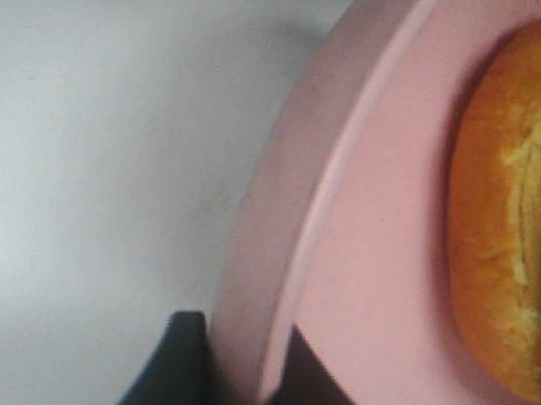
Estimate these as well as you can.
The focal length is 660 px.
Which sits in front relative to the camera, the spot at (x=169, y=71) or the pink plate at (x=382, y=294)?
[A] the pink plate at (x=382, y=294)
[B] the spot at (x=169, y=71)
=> [A]
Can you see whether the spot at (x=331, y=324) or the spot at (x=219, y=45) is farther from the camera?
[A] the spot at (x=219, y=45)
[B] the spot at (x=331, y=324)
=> [A]
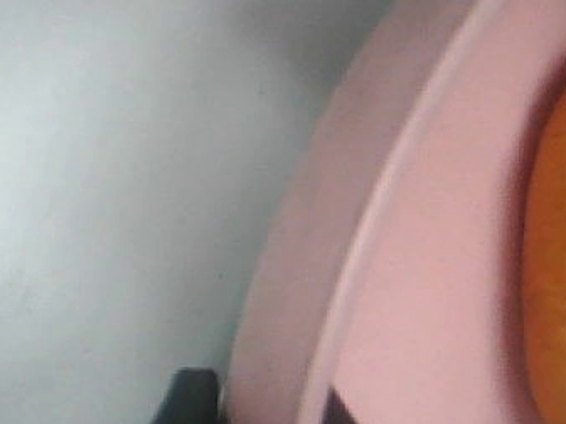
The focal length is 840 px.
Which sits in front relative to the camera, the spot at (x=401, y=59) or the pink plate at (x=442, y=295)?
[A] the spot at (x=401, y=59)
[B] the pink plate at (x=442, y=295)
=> [A]
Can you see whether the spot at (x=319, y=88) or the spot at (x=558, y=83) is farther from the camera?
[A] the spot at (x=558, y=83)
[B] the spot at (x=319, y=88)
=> [B]
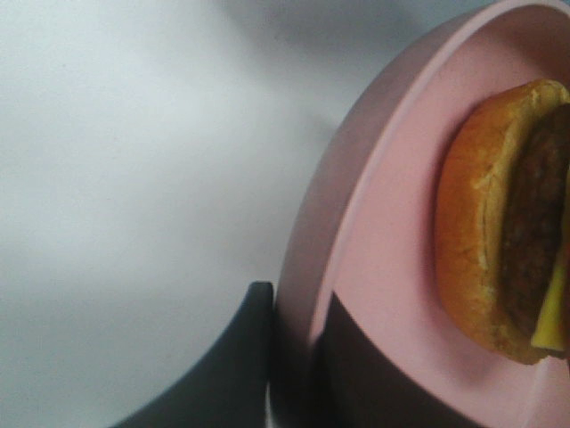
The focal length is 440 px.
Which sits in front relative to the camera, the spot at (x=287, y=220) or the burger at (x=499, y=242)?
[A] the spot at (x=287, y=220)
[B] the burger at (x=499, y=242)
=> [B]
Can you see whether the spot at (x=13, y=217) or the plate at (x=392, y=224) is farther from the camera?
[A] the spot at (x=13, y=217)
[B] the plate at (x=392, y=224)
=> [A]
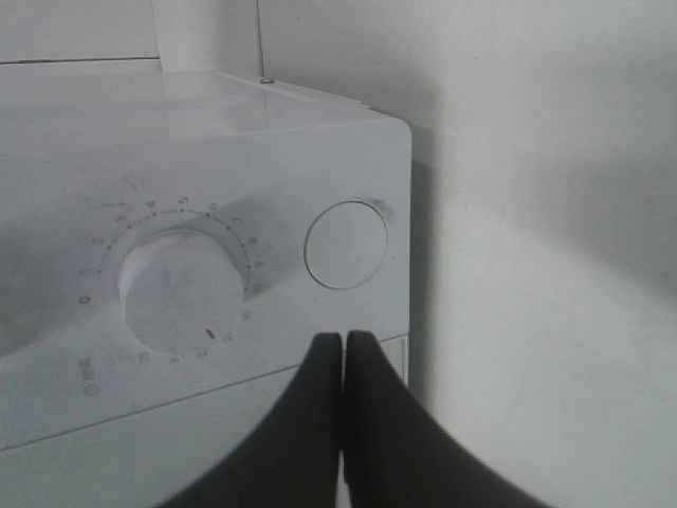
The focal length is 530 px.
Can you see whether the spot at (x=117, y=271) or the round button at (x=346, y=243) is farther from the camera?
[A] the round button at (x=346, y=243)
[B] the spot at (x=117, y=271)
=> [A]
